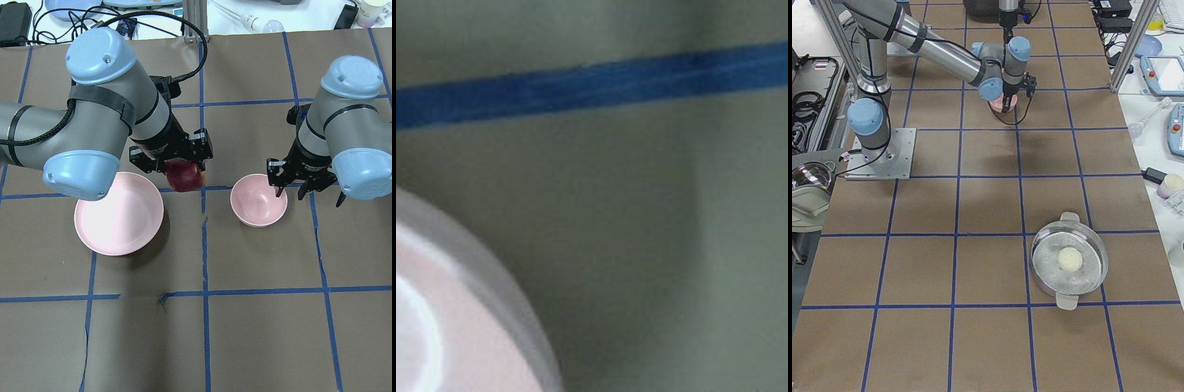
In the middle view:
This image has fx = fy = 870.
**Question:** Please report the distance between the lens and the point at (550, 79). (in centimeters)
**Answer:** 19 cm

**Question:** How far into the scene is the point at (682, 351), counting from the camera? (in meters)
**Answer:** 0.21 m

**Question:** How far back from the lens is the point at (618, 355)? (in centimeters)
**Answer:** 21 cm

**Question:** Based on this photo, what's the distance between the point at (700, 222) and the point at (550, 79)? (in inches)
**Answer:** 2 in

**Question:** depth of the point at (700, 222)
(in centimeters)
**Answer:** 20 cm

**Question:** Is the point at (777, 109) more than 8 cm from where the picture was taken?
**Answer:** yes

